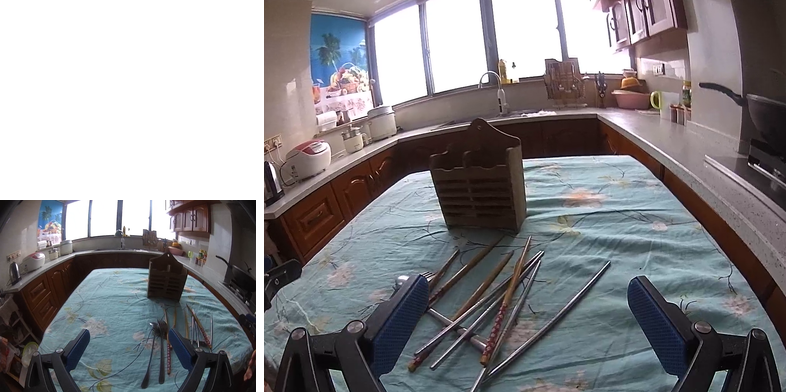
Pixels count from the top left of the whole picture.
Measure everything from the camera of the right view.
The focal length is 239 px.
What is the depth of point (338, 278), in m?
0.285
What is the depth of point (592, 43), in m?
1.562
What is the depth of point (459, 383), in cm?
15.8
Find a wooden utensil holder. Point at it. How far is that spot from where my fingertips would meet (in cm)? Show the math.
Where the fingertips would meet: at (528, 272), depth ~ 12.9 cm
Wooden utensil holder: at (481, 185), depth ~ 34.1 cm
Forward = object depth - fingertip depth = 34.1 - 12.9 = 21.2 cm
Right of the fingertips ~ -6.6 cm
Down from the fingertips ~ -6.6 cm
Distance = sqrt(forward**2 + right**2 + down**2) = sqrt(21.2**2 + (-6.6)**2 + (-6.6)**2) = 23.2 cm
